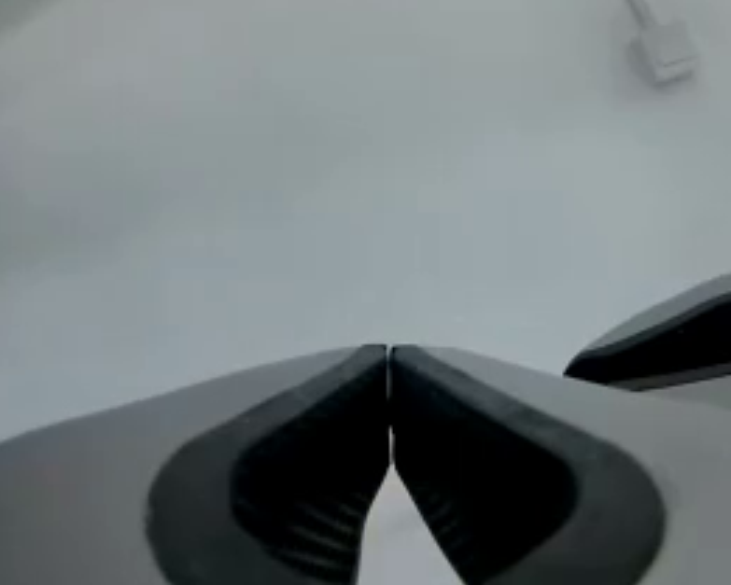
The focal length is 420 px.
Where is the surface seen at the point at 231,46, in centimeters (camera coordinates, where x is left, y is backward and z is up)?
(28.7, -74.1, 48.7)

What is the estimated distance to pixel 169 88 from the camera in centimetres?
79.6

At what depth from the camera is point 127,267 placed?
87.3 cm

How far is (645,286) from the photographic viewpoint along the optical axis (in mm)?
598

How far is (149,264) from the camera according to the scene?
853 mm

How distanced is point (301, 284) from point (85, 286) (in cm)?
56.4

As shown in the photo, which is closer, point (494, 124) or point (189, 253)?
point (494, 124)

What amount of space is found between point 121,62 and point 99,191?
31.6 cm

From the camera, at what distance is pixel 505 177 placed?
2.078 feet

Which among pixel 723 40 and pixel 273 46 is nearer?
pixel 723 40

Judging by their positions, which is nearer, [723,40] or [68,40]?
[723,40]

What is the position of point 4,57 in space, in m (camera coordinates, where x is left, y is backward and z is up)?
(1.207, -0.992, 0.657)

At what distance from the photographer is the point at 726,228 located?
547 mm

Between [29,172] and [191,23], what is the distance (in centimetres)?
63.9

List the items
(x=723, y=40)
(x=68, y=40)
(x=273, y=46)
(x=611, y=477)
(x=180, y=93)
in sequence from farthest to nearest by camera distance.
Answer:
1. (x=68, y=40)
2. (x=180, y=93)
3. (x=273, y=46)
4. (x=723, y=40)
5. (x=611, y=477)

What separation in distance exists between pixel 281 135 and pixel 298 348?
1.266ft

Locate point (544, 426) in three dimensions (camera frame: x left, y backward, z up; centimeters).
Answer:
(-3.1, -7.4, -2.5)

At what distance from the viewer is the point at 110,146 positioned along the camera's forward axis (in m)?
0.860

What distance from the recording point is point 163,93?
0.802m

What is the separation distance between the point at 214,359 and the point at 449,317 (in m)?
0.453

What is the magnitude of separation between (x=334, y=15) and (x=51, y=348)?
1.050m

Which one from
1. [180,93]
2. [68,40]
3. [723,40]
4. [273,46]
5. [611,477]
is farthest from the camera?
[68,40]

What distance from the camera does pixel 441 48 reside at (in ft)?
2.059
